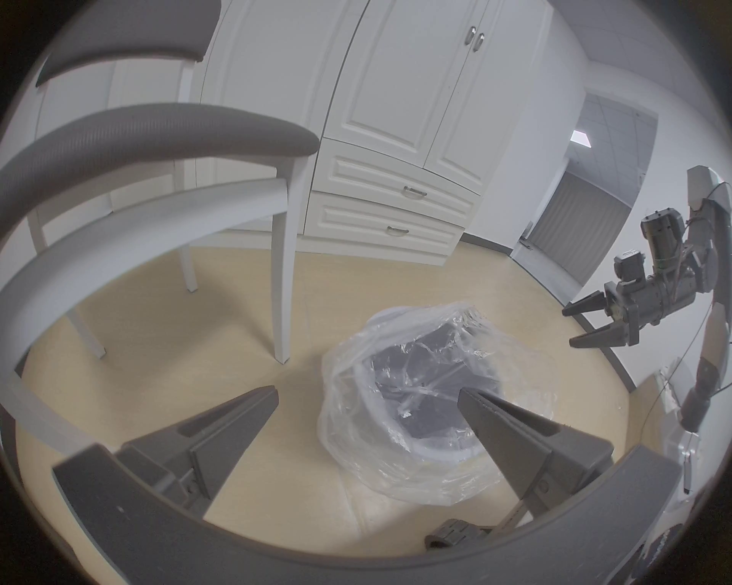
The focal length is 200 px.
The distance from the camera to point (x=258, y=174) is 54 centimetres.
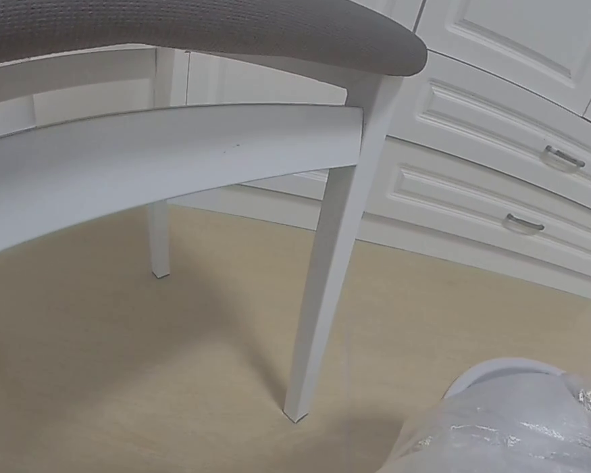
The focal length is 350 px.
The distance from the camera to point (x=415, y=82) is 64 centimetres.
